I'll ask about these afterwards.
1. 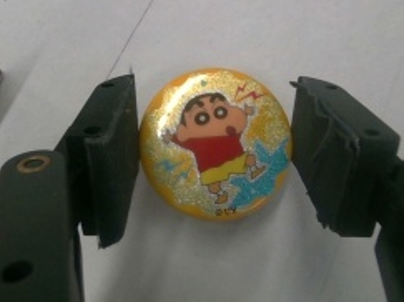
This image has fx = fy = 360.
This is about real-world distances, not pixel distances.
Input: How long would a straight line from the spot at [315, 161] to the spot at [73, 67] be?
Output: approximately 8 cm
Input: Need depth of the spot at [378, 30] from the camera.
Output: approximately 13 cm
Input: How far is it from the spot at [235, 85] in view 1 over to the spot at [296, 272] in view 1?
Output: approximately 6 cm
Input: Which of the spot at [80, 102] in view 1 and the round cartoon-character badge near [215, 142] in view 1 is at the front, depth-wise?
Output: the round cartoon-character badge near [215, 142] in view 1
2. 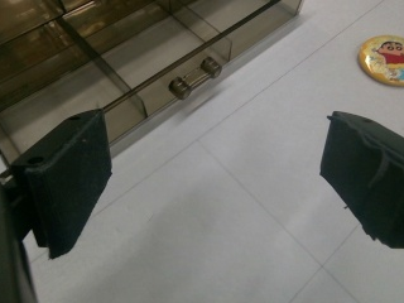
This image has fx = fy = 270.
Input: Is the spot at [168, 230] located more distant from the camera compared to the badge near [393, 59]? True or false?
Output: false
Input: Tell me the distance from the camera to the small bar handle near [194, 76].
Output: approximately 17 cm
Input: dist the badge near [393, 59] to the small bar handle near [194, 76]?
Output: approximately 13 cm
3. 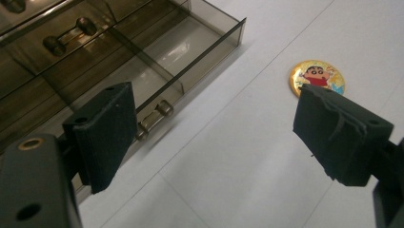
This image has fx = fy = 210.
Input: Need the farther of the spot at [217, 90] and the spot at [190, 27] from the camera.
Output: the spot at [190, 27]
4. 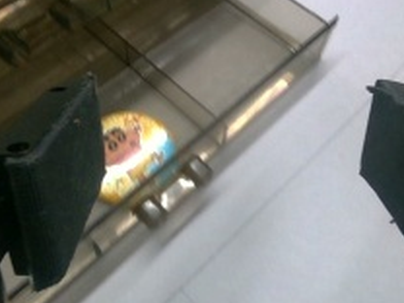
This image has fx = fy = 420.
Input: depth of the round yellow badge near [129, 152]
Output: approximately 19 cm
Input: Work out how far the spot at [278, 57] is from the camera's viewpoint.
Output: approximately 22 cm
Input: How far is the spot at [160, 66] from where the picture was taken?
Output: approximately 21 cm
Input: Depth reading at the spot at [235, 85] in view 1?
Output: approximately 10 cm
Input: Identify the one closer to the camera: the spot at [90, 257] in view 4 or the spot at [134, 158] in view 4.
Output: the spot at [90, 257] in view 4
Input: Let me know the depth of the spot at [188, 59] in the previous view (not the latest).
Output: approximately 19 cm
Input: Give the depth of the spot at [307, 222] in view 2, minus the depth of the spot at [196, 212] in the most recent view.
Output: -4 cm
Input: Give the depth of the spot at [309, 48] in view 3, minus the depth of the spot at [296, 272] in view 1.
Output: 8 cm
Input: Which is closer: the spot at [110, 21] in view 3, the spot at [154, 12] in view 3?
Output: the spot at [110, 21] in view 3
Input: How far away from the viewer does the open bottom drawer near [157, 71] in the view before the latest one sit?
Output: approximately 18 cm
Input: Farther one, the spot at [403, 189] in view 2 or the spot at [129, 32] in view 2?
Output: the spot at [129, 32] in view 2
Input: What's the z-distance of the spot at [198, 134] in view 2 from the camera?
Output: approximately 16 cm
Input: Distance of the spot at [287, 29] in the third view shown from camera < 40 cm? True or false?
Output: true
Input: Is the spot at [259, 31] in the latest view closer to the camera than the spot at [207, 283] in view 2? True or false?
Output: false
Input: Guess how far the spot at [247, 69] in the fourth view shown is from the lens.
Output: approximately 22 cm
